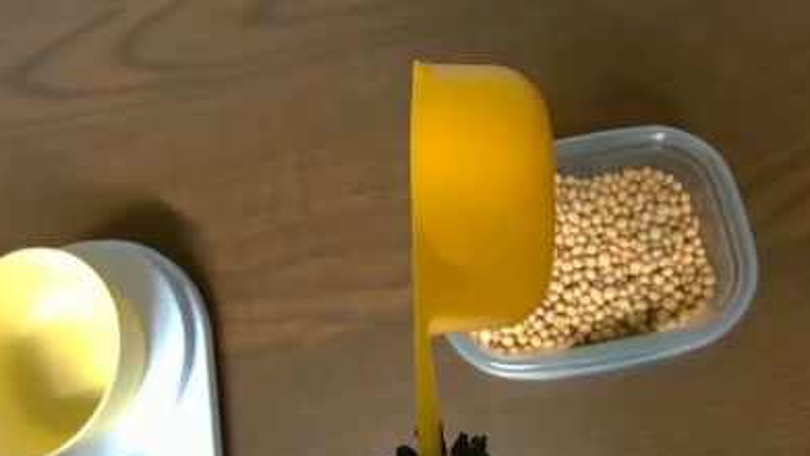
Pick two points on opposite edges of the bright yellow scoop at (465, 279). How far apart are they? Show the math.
Actual size ≈ 2.3 cm
Edge pixels: (413, 279), (550, 279)
Size in the image = 550 − 413 = 137 px
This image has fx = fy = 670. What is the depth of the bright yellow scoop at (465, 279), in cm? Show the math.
Distance from the camera = focal length × actual size / size in the image = 670 × 2.3 / 137 = 11.2 cm
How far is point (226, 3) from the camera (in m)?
0.50
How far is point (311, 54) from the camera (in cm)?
47.9
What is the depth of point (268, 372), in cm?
42.8
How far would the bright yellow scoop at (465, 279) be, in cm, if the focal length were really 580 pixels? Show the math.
Distance from the camera = focal length × actual size / size in the image = 580 × 2.3 / 137 = 9.7 cm
